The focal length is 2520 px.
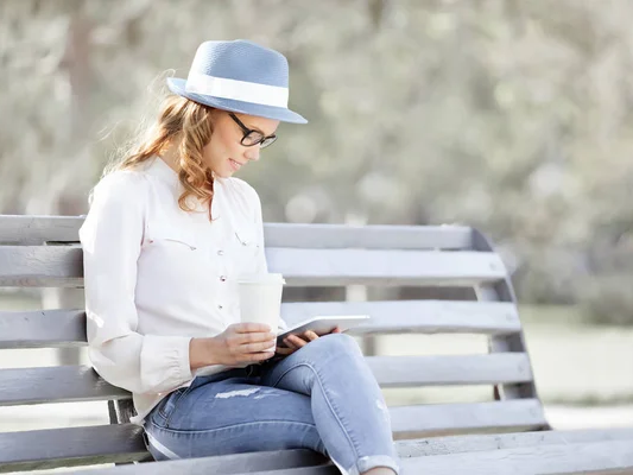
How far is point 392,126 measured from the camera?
74.3 ft

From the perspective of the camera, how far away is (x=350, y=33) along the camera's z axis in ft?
66.7

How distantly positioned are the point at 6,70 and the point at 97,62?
71 centimetres

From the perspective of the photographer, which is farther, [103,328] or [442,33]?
[442,33]

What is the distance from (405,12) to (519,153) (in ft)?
14.1

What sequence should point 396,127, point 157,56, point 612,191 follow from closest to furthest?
point 157,56
point 396,127
point 612,191

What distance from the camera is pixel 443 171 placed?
2524cm

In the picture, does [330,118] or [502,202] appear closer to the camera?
[330,118]

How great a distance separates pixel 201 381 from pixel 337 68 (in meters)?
14.5

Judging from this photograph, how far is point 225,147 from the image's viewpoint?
6.49m

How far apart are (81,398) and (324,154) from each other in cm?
1617

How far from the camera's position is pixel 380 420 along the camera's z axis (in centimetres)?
576

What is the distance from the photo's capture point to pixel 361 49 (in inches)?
808

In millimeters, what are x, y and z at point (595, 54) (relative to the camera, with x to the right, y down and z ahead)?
(2453, -1613, 22119)

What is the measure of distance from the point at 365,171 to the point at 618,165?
2.91 meters

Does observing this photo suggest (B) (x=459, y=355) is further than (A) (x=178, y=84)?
Yes

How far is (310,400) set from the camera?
20.3 feet

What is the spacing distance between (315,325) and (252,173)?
62.3ft

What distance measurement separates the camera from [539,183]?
107 ft

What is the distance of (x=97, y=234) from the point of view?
619 centimetres

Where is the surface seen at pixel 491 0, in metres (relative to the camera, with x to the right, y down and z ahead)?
(1.47, -2.00, 21.21)

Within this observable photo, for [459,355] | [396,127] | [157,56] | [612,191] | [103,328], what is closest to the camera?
[103,328]

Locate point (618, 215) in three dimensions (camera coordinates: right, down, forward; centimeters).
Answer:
(426, -31, 3552)
